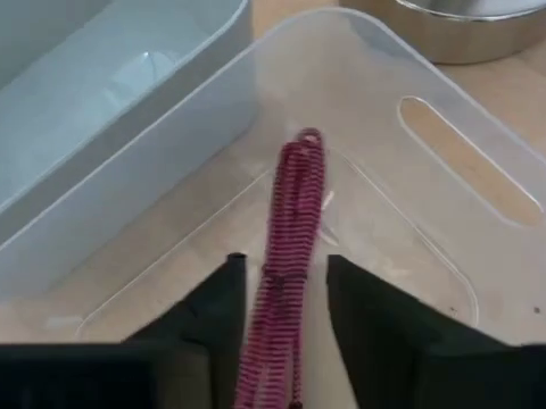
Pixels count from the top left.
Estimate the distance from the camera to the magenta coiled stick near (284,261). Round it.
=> 6 inches
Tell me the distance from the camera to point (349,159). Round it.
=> 7 inches
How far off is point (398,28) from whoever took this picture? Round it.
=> 7 inches
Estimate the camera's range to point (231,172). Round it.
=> 8 inches
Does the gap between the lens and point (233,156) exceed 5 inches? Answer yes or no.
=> yes
